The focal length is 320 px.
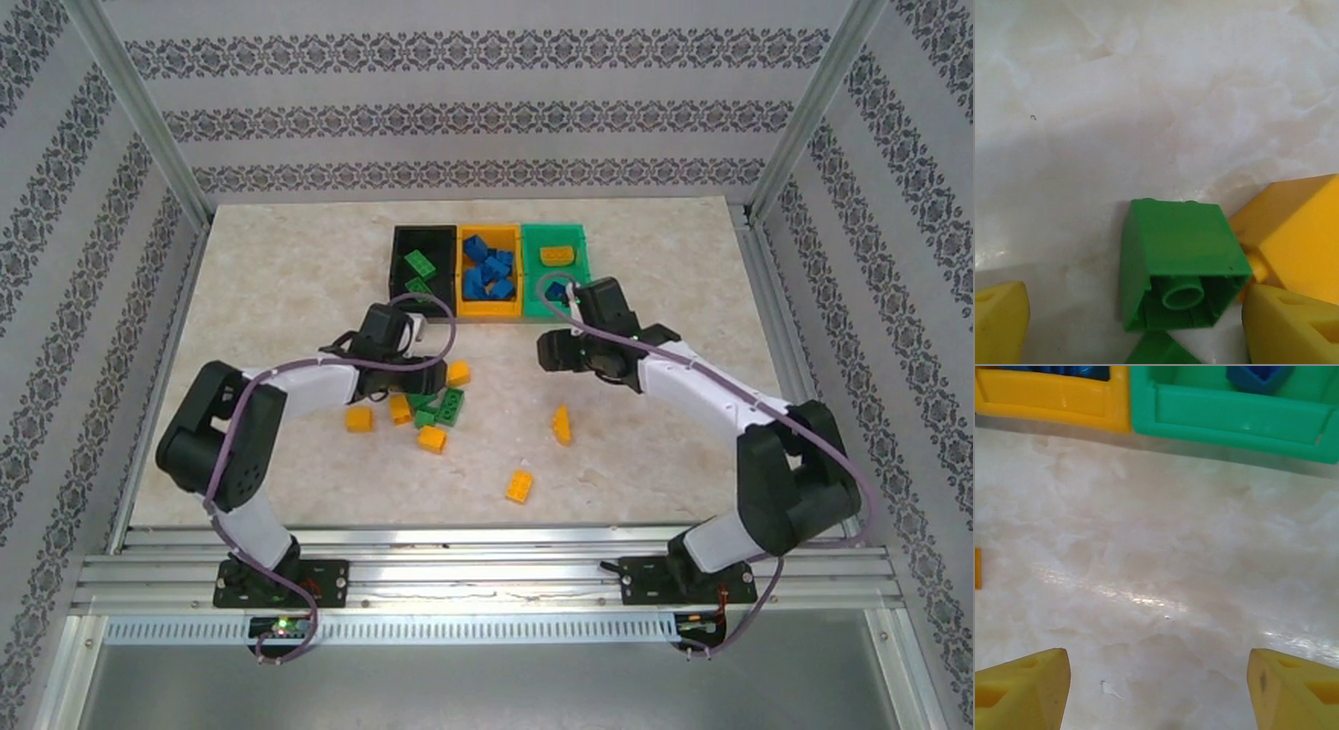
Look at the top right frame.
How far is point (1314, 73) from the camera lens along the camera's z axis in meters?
0.149

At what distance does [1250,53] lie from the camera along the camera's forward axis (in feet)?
0.455

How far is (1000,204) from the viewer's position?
3.97 inches

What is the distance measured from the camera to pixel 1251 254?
9.8cm

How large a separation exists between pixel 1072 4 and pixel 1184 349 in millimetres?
127

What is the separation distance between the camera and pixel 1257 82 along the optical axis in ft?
0.454

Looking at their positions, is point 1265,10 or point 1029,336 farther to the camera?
point 1265,10

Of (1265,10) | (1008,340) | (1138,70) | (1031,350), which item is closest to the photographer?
(1008,340)

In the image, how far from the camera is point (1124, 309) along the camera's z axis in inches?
4.01

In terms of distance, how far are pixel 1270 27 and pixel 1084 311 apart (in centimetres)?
13.9

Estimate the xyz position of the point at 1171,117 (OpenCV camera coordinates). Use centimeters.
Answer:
(0.5, -2.5, 12.4)

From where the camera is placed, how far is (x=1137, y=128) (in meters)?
0.119

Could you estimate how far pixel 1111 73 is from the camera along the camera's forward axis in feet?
0.386

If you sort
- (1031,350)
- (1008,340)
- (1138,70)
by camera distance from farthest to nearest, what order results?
(1138,70) > (1031,350) > (1008,340)

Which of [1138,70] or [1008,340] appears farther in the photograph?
[1138,70]

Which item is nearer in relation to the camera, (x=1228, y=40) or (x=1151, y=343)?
(x=1151, y=343)

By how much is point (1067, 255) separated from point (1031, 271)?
1.3 cm

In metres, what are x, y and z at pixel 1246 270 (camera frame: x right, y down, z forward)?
(0.025, 0.025, 0.091)

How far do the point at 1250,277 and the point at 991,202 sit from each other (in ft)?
0.272

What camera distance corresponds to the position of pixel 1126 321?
0.325 ft

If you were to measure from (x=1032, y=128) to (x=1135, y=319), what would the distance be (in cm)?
7.1

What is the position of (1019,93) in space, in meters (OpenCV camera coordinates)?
(-0.047, -0.030, 0.106)

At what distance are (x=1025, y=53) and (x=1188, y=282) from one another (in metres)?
0.093
